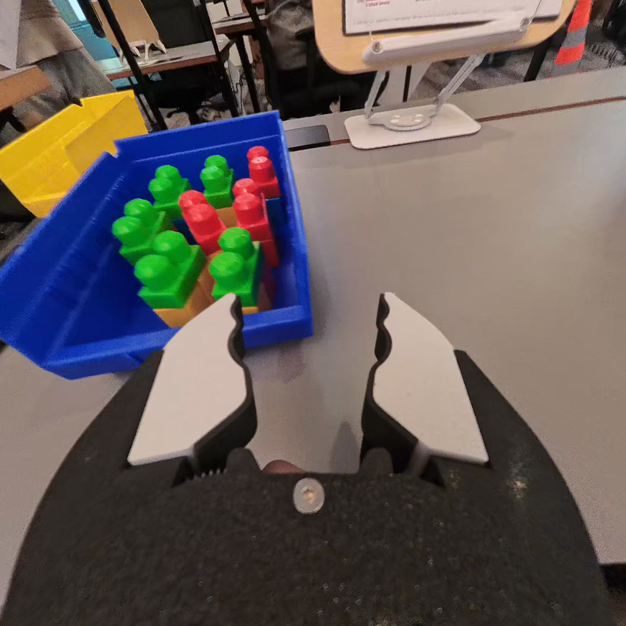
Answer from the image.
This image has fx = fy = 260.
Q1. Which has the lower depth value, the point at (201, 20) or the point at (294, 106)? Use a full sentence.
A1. Depth-wise, of the point at (201, 20) and the point at (294, 106), the nearer is the point at (294, 106).

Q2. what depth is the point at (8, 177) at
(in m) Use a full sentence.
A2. From the viewpoint of this photo, the point at (8, 177) is 0.36 m away.

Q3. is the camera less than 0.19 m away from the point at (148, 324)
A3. no

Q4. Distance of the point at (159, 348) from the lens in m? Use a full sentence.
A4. The camera sees the point at (159, 348) at a depth of 0.20 m.

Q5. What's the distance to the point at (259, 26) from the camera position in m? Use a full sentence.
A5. The point at (259, 26) sits 1.36 m from the camera.

